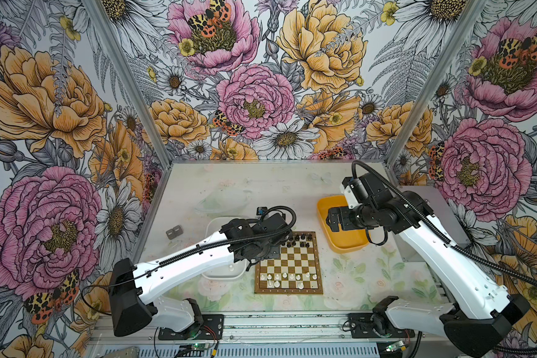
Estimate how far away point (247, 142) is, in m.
1.20
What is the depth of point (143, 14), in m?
0.79
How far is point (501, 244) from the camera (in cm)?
68.8
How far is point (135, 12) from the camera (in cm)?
78.2
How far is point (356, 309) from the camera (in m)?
0.79
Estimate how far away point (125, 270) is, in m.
0.42
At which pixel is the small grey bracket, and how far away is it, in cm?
(177, 230), 96.2 cm
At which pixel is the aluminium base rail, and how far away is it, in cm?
(240, 327), 76.6 cm
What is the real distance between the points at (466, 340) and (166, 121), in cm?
122.4
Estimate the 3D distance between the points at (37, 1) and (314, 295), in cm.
113.4
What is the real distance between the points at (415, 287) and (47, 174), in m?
1.19
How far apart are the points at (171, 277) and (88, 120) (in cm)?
61.8
